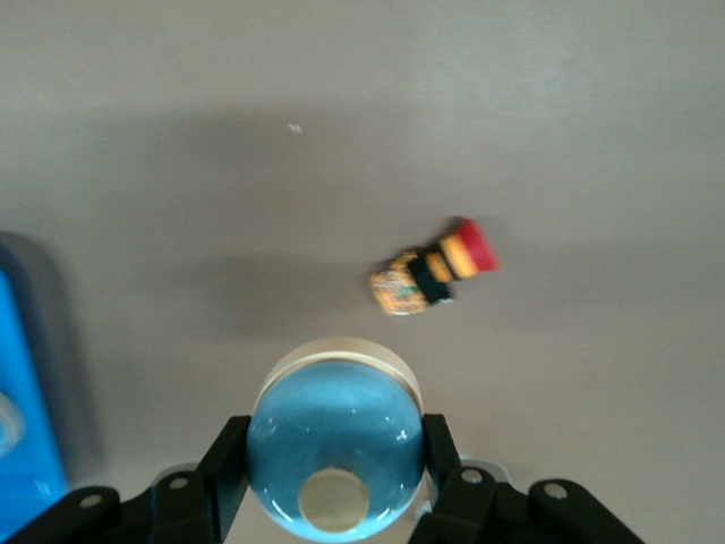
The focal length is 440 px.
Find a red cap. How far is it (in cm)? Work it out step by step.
Position in the image: (477, 246)
Edge pixels: (462, 221), (491, 269)
Span in the image = sqrt((491 - 462)**2 + (269 - 221)**2) = 56 px
Physical span ~ 3.6 cm
Distance from the camera = focal length * physical span / span in the image = 440 * 3.6 / 56 = 28.3 cm
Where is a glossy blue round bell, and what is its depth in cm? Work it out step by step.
Position in the image: (335, 438)
Edge pixels: (246, 445), (423, 436)
Span in the image = sqrt((423 - 246)**2 + (445 - 436)**2) = 177 px
Physical span ~ 5.5 cm
Distance from the camera = focal length * physical span / span in the image = 440 * 5.5 / 177 = 13.7 cm
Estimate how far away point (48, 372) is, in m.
0.337
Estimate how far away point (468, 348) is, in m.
0.329
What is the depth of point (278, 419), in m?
0.131
